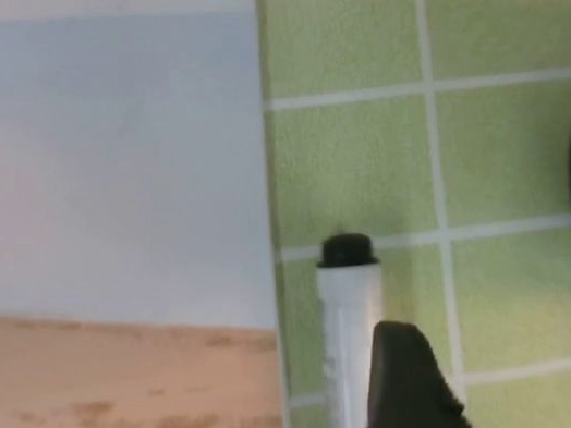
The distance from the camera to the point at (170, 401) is 17 cm.
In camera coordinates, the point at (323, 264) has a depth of 17 cm.
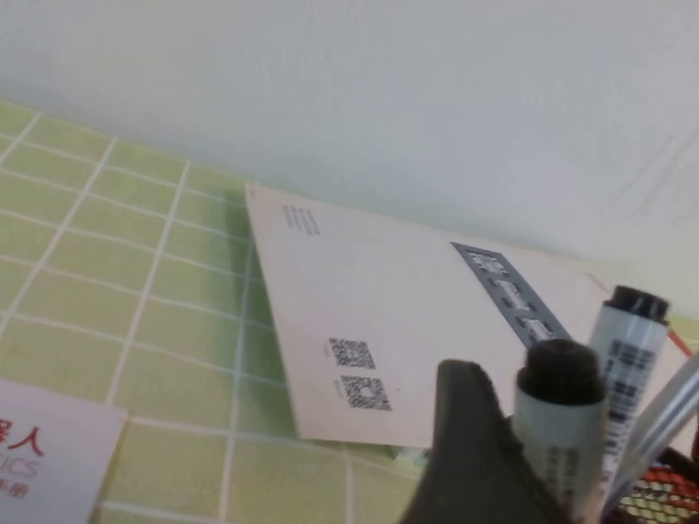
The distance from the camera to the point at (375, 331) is 33 cm.
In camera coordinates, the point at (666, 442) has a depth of 18 cm.
